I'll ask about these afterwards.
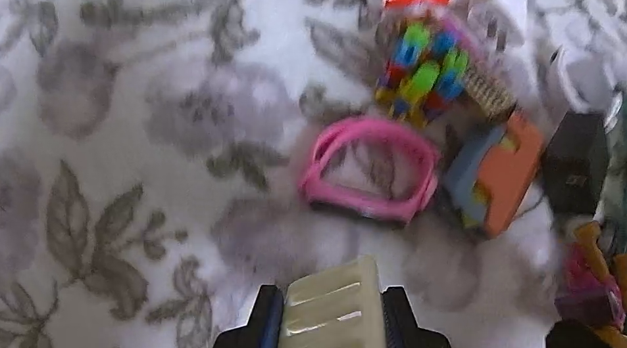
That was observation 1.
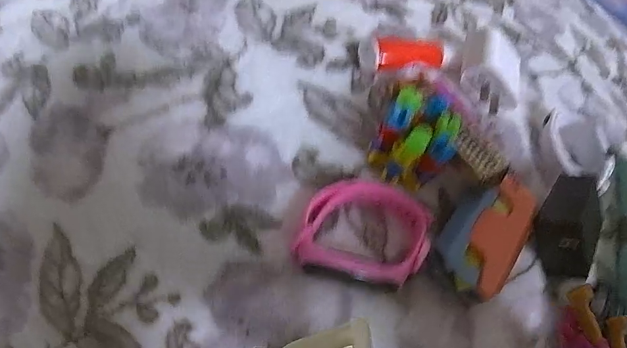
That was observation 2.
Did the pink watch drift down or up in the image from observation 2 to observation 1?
up

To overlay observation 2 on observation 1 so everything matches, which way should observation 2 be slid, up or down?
up

